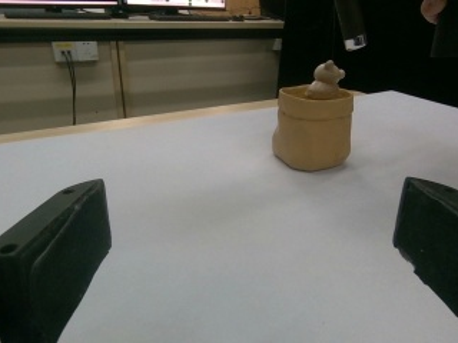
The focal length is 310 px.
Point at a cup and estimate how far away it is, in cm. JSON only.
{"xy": [312, 129], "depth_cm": 31.0}
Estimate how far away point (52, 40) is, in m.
1.226
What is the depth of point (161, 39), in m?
1.416
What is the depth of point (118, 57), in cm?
140.2
